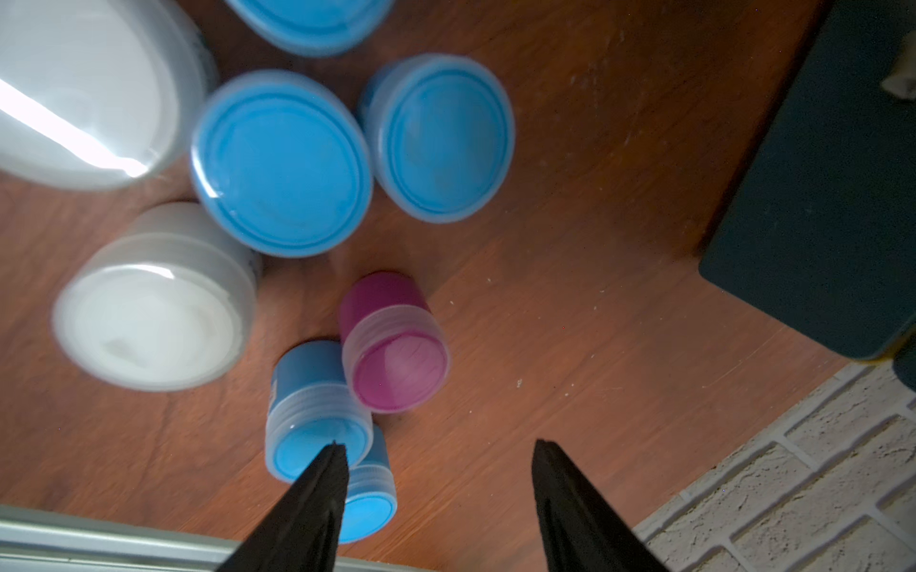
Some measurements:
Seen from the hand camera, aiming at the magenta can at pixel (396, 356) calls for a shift up.
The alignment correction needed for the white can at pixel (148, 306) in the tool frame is 6.4 cm to the left and 5.3 cm up.
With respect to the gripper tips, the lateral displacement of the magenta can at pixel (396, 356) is 1.6 cm to the left.
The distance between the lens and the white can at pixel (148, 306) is 6.9 cm.
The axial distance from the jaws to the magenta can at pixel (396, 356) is 1.6 cm.
